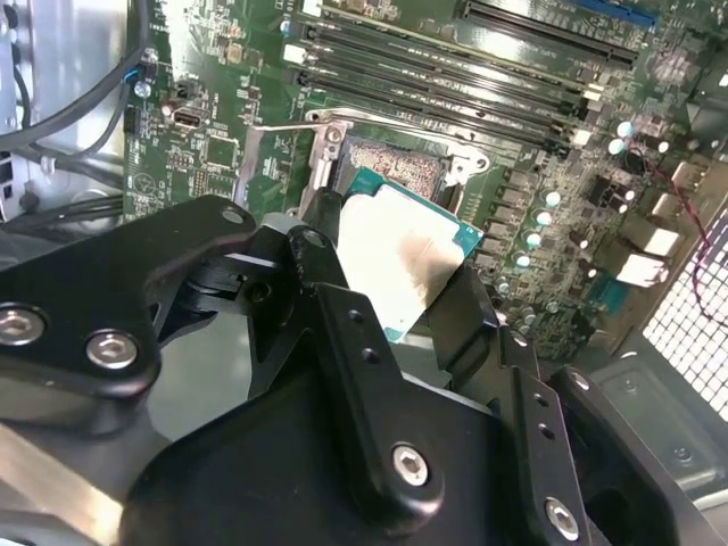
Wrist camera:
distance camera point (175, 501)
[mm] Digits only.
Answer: 52
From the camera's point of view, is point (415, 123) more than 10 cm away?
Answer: Yep
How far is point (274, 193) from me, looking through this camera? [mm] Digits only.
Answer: 257
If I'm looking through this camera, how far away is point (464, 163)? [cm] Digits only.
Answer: 24.6
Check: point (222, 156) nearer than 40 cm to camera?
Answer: Yep
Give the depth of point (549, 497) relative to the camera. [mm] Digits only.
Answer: 70
